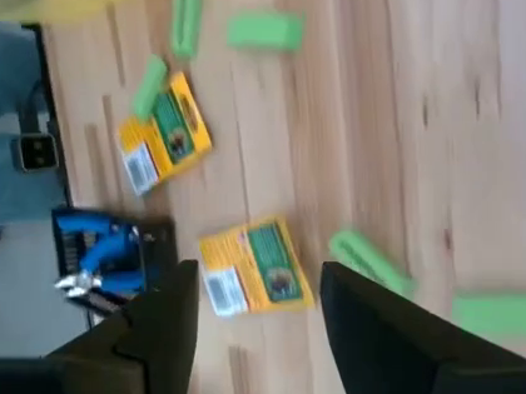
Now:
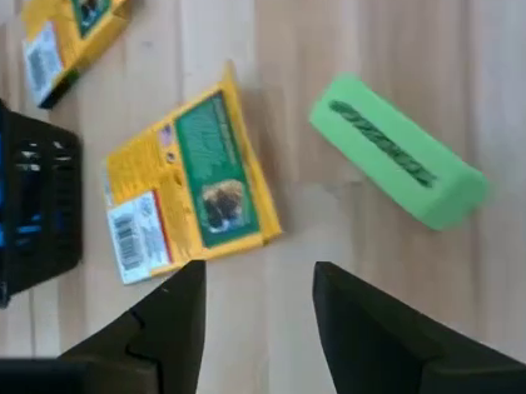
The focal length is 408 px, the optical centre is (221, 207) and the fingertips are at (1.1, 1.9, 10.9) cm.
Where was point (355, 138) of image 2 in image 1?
[351, 261]
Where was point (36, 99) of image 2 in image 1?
[137, 192]
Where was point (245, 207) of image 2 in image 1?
[293, 285]
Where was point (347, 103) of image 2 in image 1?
[347, 242]
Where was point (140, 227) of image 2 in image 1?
[227, 286]
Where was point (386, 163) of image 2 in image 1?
[366, 274]
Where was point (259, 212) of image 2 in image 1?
[302, 288]
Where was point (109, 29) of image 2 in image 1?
[192, 162]
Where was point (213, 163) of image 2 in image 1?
[273, 258]
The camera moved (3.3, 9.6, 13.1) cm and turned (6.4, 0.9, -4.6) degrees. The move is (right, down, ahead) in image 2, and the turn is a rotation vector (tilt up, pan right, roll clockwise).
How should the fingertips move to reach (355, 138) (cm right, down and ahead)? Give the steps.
Match in image 1: (351, 261)
Lens distortion: small
Without the rotation = (351, 261) rotated by (-6.4, -0.9, 4.6) degrees = (340, 318)
Disparity in y = 318 − 138 = 180 px
Pixels from centre = 318 − 207 = 111 px
Depth = (focal length × move down − pixels from centre × move ahead) ÷ disparity = (408 × 9.6 − 111 × 13.1) ÷ 180 = (3916.8 − 1454.1) ÷ 180 = 2462.7 ÷ 180 = 13.7 cm
Right of the camera = (x − centre x) × depth ÷ focal length = (355 − 221) × 13.7 ÷ 408 = 4.5 cm
Down from the camera = (y − centre y) × depth ÷ focal length = (138 − 207) × 13.7 ÷ 408 = -2.3 cm
Offset = (right, down, depth) − fingertips = (4.5, -2.3, 13.7) − (1.1, 1.9, 10.9) = (3.4, -4.2, 2.8) cm
Would the fingertips close on that exact spot? no
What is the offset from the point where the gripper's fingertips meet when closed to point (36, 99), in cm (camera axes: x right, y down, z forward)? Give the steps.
Match in image 1: (137, 192)
Lens distortion: small
Without the rotation = (137, 192) rotated by (-6.4, -0.9, 4.6) degrees = (130, 231)
Disparity in y = 231 − 99 = 132 px
Pixels from centre = 231 − 207 = 24 px
Depth = (focal length × move down − pixels from centre × move ahead) ÷ disparity = (408 × 9.6 − 24 × 13.1) ÷ 132 = (3916.8 − 314.4) ÷ 132 = 3602.4 ÷ 132 = 27.3 cm
Right of the camera = (x − centre x) × depth ÷ focal length = (36 − 221) × 27.3 ÷ 408 = -12.4 cm
Down from the camera = (y − centre y) × depth ÷ focal length = (99 − 207) × 27.3 ÷ 408 = -7.2 cm
Offset = (right, down, depth) − fingertips = (-12.4, -7.2, 27.3) − (1.1, 1.9, 10.9) = (-13.5, -9.1, 16.4) cm
Would the fingertips close on that exact spot? no
